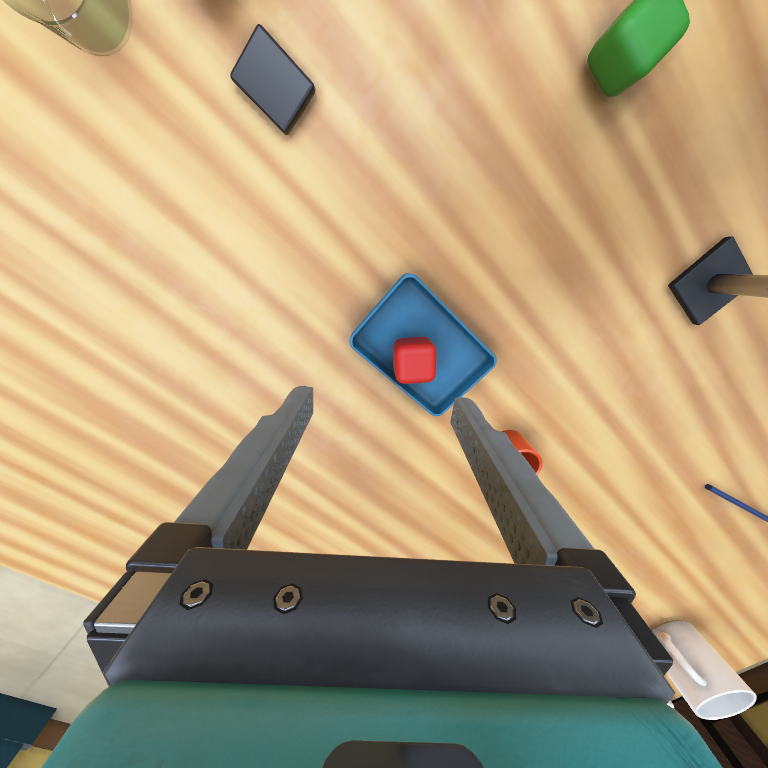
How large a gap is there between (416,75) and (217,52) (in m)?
0.149

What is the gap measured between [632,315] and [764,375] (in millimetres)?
195

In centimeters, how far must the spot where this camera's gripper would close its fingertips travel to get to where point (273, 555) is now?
11.6

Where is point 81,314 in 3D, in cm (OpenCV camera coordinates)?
(-29.5, -6.8, 28.0)

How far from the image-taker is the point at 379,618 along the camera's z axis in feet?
0.155

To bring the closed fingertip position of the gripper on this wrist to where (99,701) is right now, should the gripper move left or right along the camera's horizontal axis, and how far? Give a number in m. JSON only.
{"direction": "left", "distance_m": 0.035}

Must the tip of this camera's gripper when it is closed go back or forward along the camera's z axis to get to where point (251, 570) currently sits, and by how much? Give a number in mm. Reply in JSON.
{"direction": "back", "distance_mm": 115}

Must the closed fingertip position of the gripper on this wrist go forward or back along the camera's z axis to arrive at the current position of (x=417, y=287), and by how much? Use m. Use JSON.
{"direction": "forward", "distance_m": 0.111}

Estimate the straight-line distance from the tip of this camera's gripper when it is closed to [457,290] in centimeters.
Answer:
17.3

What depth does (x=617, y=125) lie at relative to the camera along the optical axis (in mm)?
239

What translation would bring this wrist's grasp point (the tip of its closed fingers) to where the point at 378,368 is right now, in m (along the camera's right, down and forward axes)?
(-0.005, -0.028, 0.122)

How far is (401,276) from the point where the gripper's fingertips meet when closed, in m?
0.150

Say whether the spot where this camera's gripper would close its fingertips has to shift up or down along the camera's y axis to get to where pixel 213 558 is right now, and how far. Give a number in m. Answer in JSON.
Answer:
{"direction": "down", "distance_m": 0.021}

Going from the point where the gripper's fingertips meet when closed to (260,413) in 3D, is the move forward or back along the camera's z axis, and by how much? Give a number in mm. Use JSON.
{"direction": "forward", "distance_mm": 161}

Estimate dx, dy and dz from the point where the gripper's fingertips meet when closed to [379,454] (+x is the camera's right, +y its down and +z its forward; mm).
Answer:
(-5, 75, 189)

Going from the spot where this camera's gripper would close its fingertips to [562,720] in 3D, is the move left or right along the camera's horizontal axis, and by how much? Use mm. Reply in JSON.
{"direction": "right", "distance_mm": 23}

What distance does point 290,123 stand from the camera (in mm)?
224

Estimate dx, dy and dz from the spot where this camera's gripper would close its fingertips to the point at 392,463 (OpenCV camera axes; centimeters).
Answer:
(1.1, 8.8, 19.5)

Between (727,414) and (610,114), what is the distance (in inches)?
14.51

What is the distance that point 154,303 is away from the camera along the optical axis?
0.279 meters
